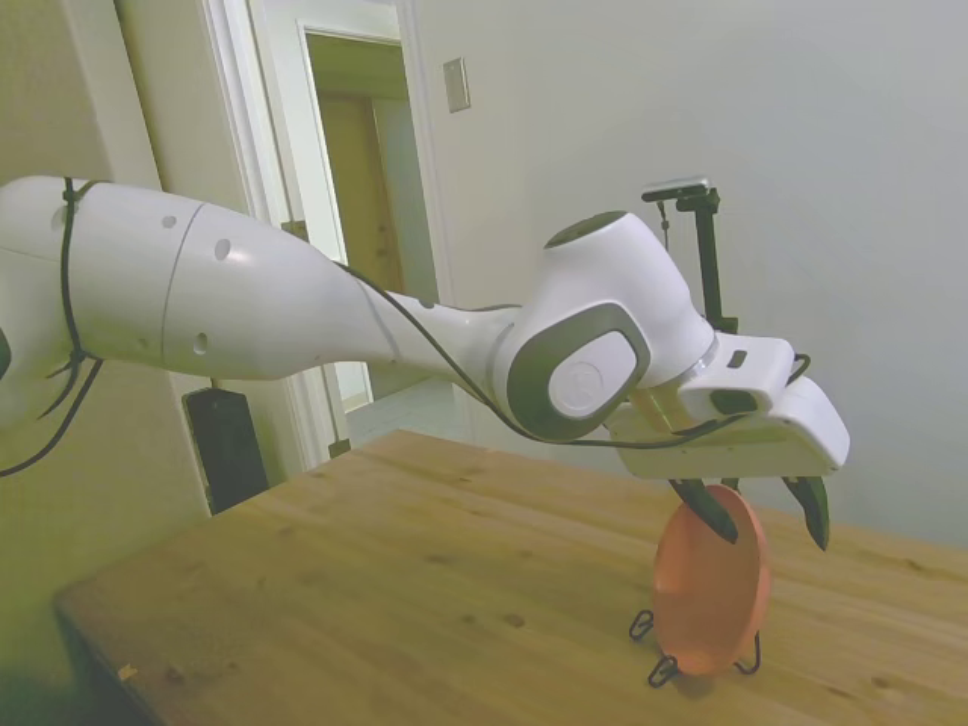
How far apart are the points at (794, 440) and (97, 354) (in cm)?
47.6
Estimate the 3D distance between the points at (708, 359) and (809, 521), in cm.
17.5
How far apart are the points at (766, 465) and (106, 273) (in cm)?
47.5
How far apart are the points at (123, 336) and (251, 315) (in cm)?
7.2
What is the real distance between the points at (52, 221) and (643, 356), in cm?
36.7
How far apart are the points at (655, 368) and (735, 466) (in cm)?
12.5
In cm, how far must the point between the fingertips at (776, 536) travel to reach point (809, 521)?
5.8
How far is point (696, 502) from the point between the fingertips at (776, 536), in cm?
7.5
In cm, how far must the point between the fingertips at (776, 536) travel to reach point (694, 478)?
9.0
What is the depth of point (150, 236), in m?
0.326
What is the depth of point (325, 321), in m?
0.396
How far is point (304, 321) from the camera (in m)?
0.370
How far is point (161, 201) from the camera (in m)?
0.343
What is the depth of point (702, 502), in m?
0.558
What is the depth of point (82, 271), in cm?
31.6
